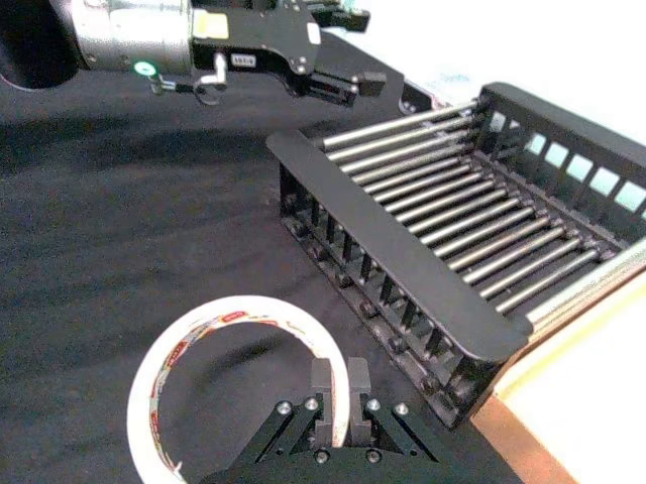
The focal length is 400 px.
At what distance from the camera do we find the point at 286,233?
1.136ft

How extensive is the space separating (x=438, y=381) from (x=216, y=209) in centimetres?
24.2

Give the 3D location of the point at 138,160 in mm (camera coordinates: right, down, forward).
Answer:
(-199, -93, 422)

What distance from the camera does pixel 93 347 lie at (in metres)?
0.26

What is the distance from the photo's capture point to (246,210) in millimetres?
367

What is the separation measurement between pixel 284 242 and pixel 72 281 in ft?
0.54

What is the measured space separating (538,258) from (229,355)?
0.831 feet

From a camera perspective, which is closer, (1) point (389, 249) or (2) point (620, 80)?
(1) point (389, 249)

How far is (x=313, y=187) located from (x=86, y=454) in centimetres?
19.6

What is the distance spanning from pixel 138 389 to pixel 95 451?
0.253 feet

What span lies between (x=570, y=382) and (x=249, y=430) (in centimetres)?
20.2

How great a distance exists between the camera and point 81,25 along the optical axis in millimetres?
287

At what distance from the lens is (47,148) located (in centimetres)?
43.5

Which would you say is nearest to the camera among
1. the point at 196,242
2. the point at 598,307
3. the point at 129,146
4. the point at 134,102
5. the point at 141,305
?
the point at 598,307

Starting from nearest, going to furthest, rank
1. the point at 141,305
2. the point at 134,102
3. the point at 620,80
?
the point at 141,305
the point at 620,80
the point at 134,102

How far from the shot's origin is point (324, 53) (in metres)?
0.69

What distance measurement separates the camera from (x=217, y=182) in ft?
1.31

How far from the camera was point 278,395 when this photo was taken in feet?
0.78

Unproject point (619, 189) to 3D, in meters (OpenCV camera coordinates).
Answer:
(0.236, -0.047, 0.316)

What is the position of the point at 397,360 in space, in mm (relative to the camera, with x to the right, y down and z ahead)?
(46, 72, 254)

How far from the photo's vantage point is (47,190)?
0.38 metres

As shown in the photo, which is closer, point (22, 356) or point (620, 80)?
point (22, 356)
